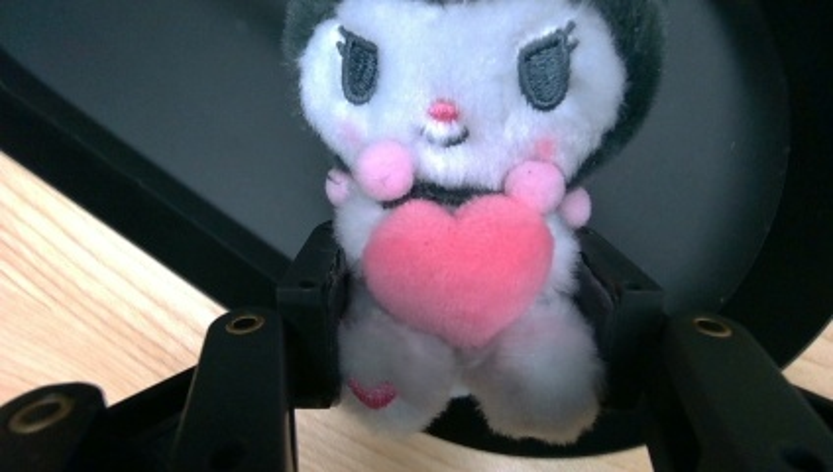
Could you tell me whether the velvety pink heart at column 454, row 266 would fit into a gap 0.04 m wide?
[A] No [B] Yes
[B]
What is the depth value of the velvety pink heart at column 454, row 266?
[A] 0.10 m [B] 0.07 m
[B]
